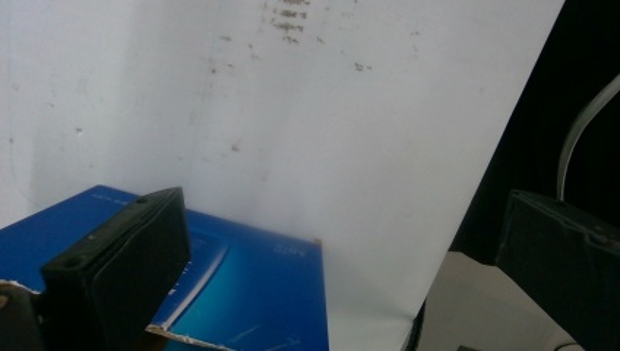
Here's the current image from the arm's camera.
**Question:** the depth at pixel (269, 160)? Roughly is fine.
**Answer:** 33 cm.

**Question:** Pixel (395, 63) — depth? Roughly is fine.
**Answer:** 30 cm.

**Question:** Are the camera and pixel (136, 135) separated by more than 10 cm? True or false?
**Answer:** True.

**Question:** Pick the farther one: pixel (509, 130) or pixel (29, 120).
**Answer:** Pixel (509, 130).

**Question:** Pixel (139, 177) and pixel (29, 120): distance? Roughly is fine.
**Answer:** 11 cm.

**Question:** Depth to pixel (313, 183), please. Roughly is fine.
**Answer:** 33 cm.

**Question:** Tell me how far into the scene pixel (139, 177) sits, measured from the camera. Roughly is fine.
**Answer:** 33 cm.

